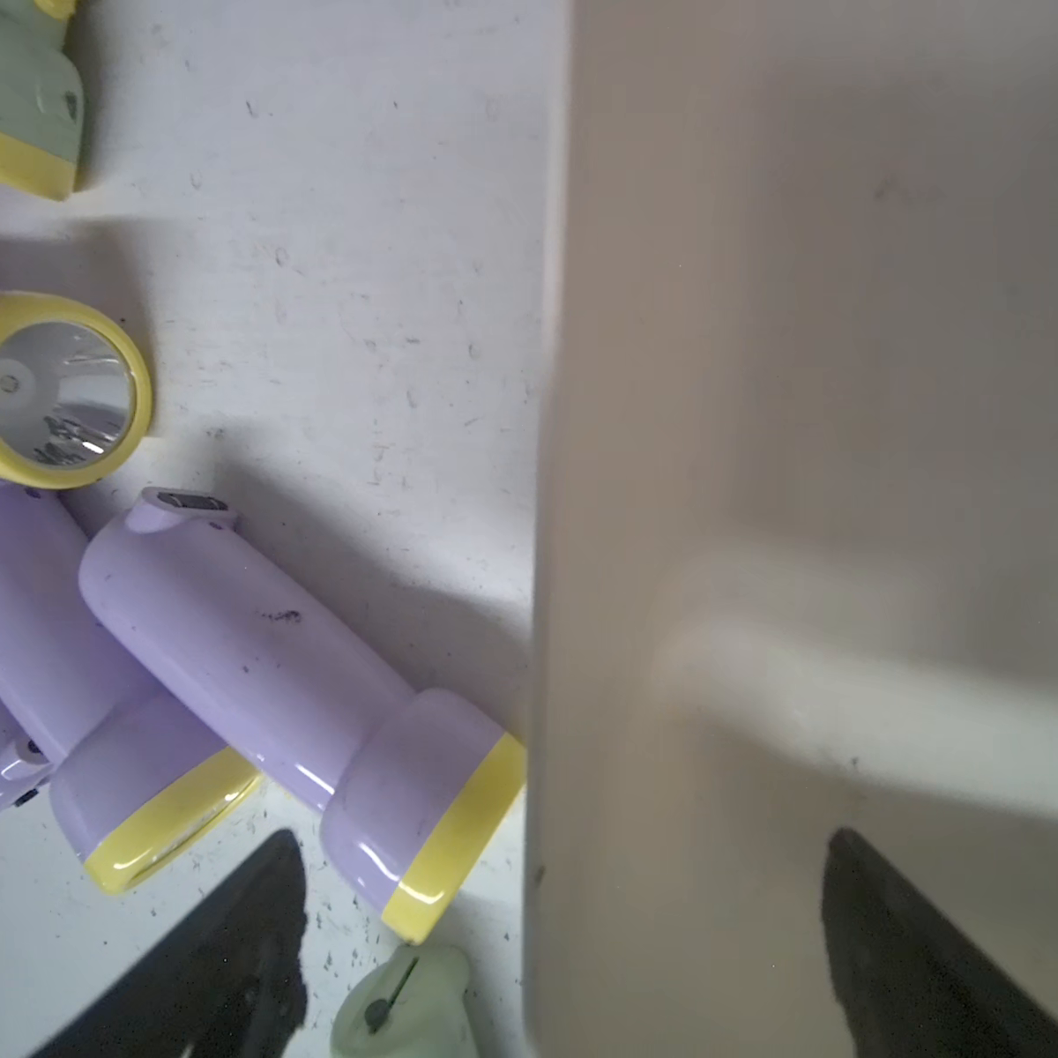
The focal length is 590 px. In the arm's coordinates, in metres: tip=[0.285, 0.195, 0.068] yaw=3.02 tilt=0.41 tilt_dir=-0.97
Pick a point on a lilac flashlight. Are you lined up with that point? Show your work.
Lilac flashlight: pixel (402, 762)
Going straight down, the gripper lands at: (630, 704)
Gap right in the image ≈ -0.044 m
Gap up in the image ≈ -0.003 m
Image right, in the arm's axes = (cos(yaw), sin(yaw)) = (cos(3.02), sin(3.02)) = (-0.993, 0.121)
Image up, in the arm's axes = (-sin(yaw), cos(yaw)) = (-0.121, -0.993)
Move = gap right * image right + gap up * image up = -0.044 * (-0.993, 0.121) + (-0.003) * (-0.121, -0.993) = (0.044, -0.002) m
Goal = tip + move = (0.285, 0.195) + (0.044, -0.002) = (0.329, 0.193) m
Length of the move = sqrt(0.044^2 + (-0.002)^2) = 0.044 m
Lined up (within 0.02 m)? 0.044 >= 0.02, so no
